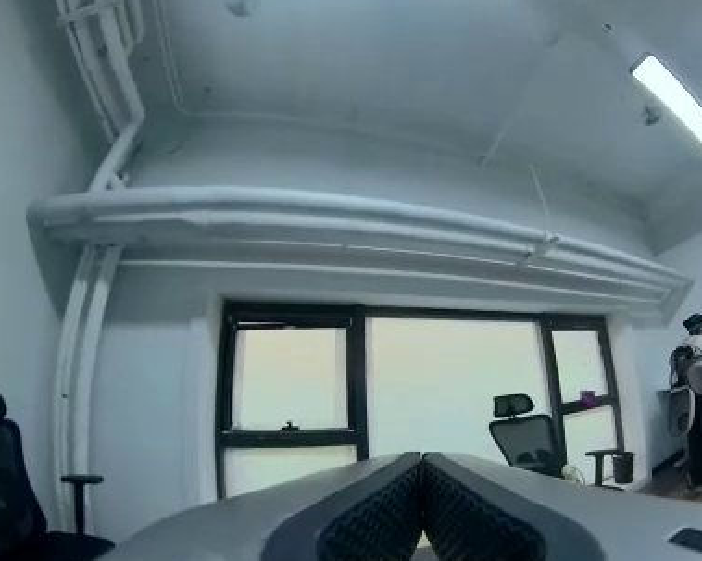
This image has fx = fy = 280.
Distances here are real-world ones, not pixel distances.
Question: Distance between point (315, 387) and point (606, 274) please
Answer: Looks like 241.5 cm.

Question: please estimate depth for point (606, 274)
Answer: Somewhere near 169.0 cm.

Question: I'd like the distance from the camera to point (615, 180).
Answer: The depth is 209.7 cm.

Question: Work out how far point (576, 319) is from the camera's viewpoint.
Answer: Depth: 204.9 cm.

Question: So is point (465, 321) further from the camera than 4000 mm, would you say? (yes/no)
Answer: No.

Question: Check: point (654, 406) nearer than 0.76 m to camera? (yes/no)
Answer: No.

